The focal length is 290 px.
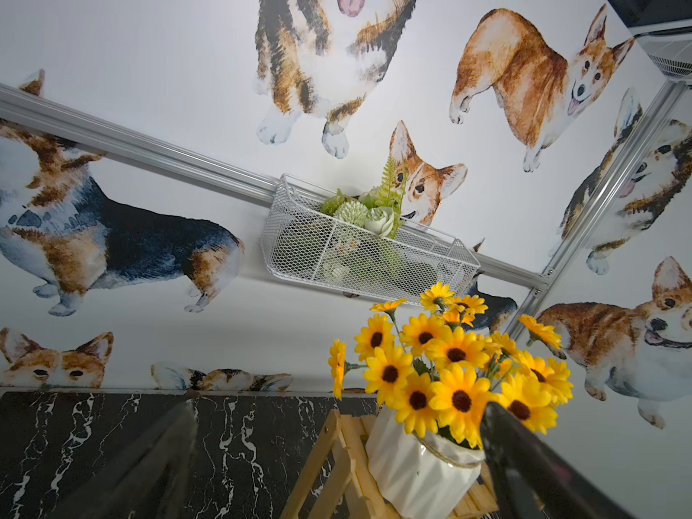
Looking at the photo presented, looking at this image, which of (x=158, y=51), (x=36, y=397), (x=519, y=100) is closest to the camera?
(x=158, y=51)

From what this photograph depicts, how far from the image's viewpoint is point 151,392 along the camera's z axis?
1.784ft

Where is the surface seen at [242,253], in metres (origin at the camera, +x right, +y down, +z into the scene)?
(-0.188, -0.011, 0.521)

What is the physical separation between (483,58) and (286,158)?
396mm

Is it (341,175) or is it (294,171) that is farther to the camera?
(341,175)

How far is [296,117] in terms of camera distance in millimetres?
458

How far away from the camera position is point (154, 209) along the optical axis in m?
0.439

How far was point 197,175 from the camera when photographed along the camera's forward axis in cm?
41.2

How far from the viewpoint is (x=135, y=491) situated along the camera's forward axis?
0.065 metres

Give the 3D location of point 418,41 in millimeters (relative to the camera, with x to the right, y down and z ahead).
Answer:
(120, -338, 475)

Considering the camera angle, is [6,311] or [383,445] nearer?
[383,445]

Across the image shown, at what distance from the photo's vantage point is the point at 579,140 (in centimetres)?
68.4

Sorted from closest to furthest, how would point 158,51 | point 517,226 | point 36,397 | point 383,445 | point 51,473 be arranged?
point 383,445, point 158,51, point 51,473, point 36,397, point 517,226

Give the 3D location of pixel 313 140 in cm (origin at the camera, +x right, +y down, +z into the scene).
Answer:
(-5.5, -18.8, 48.3)

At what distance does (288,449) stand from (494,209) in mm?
664

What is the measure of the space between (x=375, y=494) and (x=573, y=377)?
0.782 m

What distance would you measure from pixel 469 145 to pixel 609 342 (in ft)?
1.911

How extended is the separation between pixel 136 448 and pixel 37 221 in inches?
20.01

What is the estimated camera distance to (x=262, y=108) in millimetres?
436

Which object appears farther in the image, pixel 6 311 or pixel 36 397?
pixel 36 397

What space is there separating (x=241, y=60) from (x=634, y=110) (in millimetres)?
882

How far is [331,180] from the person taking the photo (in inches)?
20.59

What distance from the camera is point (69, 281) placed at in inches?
17.27
